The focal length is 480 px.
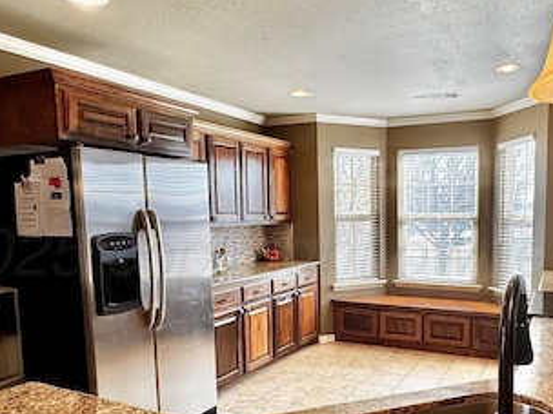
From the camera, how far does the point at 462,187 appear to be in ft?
16.5

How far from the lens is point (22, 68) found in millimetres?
3407

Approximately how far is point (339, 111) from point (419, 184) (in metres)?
1.21

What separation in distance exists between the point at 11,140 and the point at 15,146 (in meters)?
0.03

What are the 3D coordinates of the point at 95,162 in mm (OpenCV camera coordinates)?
(-939, -216, 2878)

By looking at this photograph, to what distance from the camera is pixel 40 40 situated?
3.33m

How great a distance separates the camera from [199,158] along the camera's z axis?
439 cm

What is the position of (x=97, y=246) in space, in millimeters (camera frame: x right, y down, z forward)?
(-935, 237, 2830)

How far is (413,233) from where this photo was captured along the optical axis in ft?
17.4

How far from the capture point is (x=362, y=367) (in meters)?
4.35

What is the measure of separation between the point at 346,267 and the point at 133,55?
10.0 ft

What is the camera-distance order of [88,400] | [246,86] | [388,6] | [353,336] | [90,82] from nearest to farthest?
[88,400]
[388,6]
[90,82]
[246,86]
[353,336]

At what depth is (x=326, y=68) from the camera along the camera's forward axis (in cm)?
359

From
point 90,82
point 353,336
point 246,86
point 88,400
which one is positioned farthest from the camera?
point 353,336

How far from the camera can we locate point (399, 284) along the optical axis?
210 inches

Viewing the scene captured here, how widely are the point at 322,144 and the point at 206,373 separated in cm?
277

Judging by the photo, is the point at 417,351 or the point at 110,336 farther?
the point at 417,351

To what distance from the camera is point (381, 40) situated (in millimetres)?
2987

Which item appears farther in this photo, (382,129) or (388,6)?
(382,129)

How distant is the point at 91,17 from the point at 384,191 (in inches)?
137

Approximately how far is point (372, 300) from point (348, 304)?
266 mm

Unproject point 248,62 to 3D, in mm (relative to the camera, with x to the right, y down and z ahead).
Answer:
(-147, -977, 3553)
